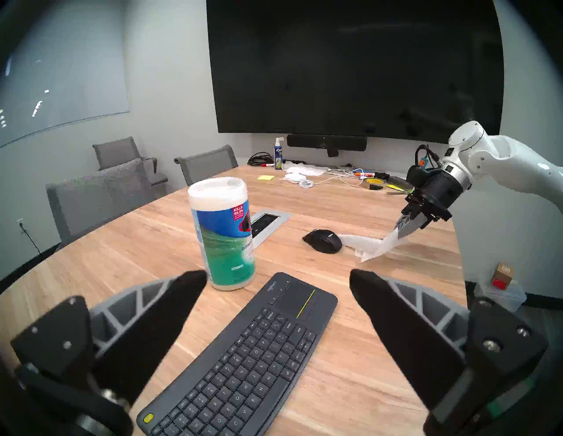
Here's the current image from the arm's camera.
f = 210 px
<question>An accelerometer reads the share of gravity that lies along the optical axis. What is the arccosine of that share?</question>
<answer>63 degrees</answer>
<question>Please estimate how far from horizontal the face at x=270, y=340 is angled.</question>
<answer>4 degrees</answer>
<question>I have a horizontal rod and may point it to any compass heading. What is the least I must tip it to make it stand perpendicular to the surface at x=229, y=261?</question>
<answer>1 degree</answer>
